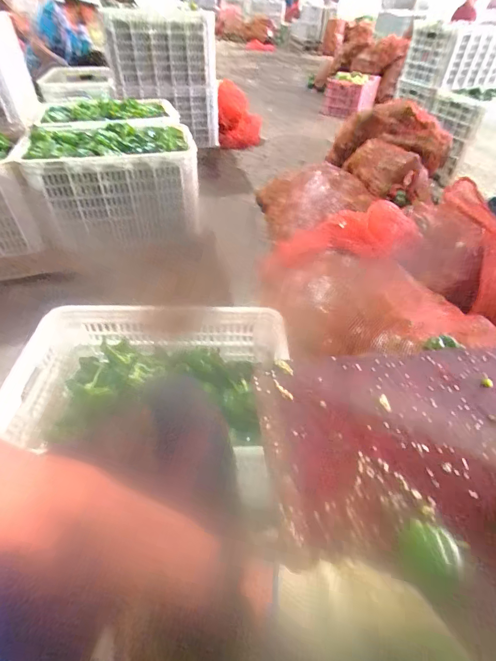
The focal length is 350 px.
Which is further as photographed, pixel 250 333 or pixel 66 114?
pixel 66 114

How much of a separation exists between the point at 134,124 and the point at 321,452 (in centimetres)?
128.2

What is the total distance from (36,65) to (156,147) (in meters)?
1.581

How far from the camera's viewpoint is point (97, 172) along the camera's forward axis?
1012mm

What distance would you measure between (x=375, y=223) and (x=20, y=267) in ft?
3.654

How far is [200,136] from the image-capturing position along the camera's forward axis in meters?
1.783

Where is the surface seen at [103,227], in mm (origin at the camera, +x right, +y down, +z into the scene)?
(-467, -333, 1121)

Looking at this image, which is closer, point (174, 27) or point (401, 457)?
point (401, 457)

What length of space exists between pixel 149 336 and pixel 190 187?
0.557m

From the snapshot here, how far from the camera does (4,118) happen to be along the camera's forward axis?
43.98 inches

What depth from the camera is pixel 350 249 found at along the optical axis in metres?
0.961

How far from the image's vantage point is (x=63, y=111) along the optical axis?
4.194 feet

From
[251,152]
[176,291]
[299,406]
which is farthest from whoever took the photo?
[251,152]

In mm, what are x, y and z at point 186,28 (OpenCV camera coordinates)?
(-259, -1267, 1455)

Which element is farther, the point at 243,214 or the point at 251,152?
the point at 251,152

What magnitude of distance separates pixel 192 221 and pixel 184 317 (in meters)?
0.489

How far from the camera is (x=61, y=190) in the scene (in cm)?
103.9

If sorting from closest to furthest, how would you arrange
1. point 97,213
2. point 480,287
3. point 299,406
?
point 299,406 → point 480,287 → point 97,213

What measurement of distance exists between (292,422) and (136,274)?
89.8 cm

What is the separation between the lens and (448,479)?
455 millimetres

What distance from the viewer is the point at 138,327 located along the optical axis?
81.6 centimetres

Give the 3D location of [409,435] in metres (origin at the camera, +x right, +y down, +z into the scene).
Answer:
(0.231, 0.149, 0.495)

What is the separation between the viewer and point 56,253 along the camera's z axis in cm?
114.9
